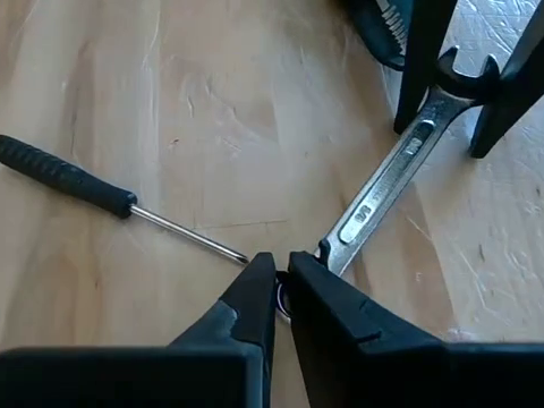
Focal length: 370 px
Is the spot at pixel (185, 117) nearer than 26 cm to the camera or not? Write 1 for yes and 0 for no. 1
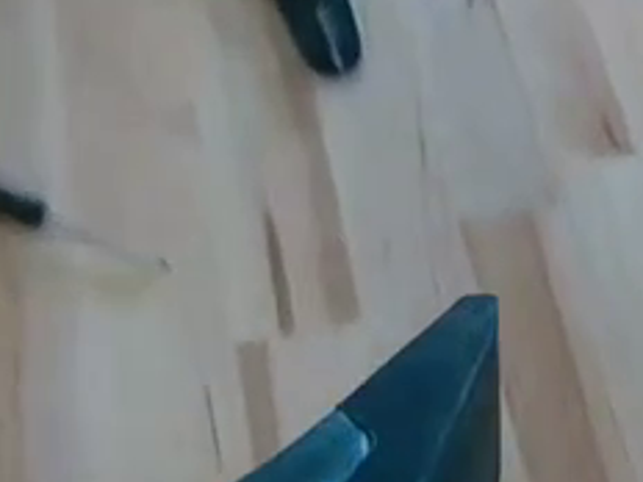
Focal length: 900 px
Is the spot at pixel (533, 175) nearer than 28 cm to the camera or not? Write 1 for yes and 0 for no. 0
